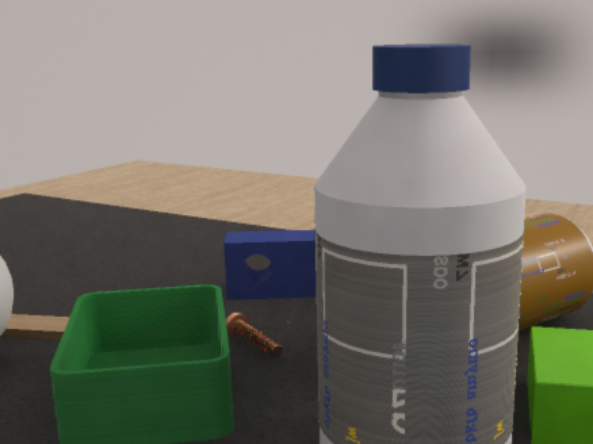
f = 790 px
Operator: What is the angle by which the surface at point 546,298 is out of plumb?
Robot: approx. 8°
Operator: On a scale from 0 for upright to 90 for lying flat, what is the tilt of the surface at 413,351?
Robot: approx. 0°
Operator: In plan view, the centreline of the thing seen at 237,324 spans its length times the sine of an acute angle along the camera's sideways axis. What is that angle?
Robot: approx. 30°
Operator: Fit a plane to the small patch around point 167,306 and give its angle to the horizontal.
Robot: approx. 90°
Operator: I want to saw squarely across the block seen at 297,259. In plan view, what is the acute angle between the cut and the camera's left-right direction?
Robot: approx. 89°
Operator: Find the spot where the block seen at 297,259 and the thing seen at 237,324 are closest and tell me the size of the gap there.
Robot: approx. 4.8 cm
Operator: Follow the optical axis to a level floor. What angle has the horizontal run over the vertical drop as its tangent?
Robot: approx. 76°
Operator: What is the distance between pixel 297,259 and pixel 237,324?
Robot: approx. 6.6 cm
